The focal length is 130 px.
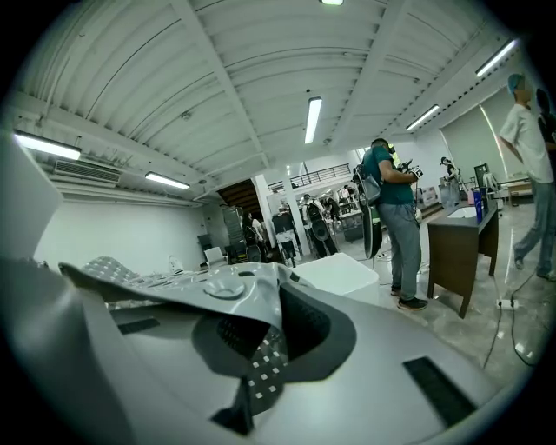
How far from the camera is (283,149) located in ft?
10.34

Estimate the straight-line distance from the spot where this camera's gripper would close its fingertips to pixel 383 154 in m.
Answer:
1.26

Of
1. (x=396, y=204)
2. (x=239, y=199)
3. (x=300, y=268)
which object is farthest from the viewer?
(x=239, y=199)

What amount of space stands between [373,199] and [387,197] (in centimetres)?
12.1

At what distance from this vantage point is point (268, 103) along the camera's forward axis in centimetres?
159.8

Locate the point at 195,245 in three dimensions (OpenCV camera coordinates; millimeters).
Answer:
(-2831, 856, 3998)

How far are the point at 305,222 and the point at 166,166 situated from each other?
11.767 feet

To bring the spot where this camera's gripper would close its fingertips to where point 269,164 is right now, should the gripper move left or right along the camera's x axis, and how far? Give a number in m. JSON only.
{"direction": "left", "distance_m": 0.229}

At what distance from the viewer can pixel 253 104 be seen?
1.55 meters

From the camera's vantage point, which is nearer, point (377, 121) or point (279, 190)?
point (377, 121)

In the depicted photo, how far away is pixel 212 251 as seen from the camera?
3421mm

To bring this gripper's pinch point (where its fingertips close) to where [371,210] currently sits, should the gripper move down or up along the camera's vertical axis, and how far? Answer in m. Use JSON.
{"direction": "up", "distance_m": 0.130}

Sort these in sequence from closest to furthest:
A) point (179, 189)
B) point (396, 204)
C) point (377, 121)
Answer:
point (396, 204)
point (377, 121)
point (179, 189)

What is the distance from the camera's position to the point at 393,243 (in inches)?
40.73

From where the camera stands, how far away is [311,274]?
1141 mm

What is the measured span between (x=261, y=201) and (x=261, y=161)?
1.19 m

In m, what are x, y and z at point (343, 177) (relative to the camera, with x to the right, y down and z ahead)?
(2.355, -1.537, 4.302)

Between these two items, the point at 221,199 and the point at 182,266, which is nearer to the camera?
the point at 182,266

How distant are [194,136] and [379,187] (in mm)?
2637

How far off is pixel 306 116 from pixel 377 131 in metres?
2.64

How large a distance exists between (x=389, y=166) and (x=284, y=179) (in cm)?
294.7

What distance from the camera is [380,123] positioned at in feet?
8.09

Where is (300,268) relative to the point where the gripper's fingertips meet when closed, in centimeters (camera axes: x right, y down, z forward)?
(24.6, 46.4, 125.4)

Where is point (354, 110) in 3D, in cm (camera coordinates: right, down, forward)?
(142.5, -203.5, 179.6)

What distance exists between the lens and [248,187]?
4350 mm

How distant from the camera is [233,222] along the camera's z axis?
13.038 ft

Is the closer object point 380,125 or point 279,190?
point 380,125
